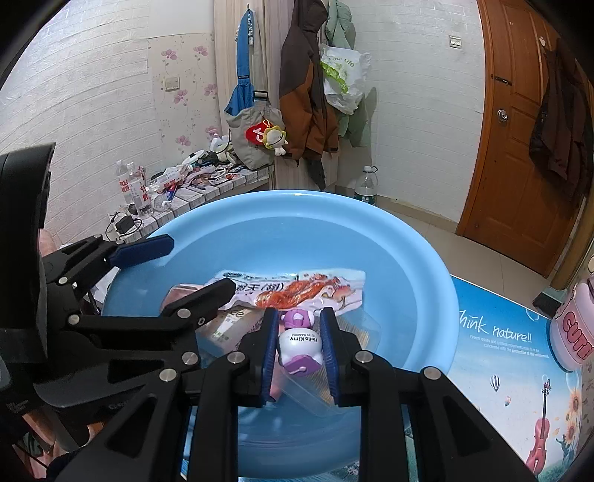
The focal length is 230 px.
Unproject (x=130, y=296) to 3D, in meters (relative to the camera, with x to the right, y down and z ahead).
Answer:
(-0.128, 0.032, 0.138)

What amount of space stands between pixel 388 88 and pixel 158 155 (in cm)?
141.9

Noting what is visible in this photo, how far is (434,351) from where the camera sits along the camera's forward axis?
9.3cm

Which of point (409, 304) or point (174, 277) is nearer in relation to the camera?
point (409, 304)

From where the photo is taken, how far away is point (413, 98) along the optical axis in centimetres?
102.2

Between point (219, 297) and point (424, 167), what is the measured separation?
153.3cm

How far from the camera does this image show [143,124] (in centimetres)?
79.4

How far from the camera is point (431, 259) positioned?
0.491 feet

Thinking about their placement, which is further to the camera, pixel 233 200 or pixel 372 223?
pixel 233 200

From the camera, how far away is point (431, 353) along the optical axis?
94 mm

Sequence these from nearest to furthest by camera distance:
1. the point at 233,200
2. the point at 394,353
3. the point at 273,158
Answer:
the point at 394,353 < the point at 233,200 < the point at 273,158

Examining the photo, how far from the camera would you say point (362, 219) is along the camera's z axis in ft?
0.713

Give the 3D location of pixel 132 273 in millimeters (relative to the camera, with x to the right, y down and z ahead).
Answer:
(-134, 16, 149)

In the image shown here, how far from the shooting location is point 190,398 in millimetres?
61

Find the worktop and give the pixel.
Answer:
[494,334]

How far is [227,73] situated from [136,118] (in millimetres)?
543

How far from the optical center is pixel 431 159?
1181 mm

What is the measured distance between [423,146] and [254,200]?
55.24 inches

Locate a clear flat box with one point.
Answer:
(353,330)
